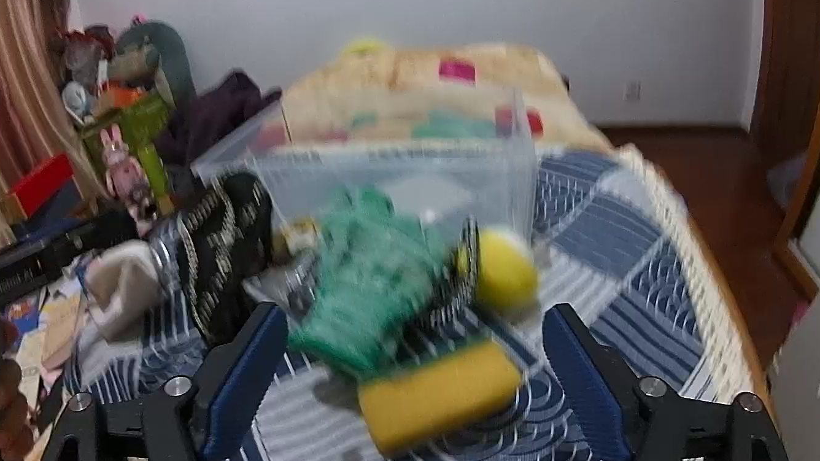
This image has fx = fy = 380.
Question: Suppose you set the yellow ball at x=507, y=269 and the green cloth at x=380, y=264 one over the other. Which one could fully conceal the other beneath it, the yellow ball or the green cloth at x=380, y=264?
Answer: the green cloth

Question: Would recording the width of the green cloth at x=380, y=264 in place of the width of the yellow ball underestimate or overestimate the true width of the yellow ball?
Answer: overestimate

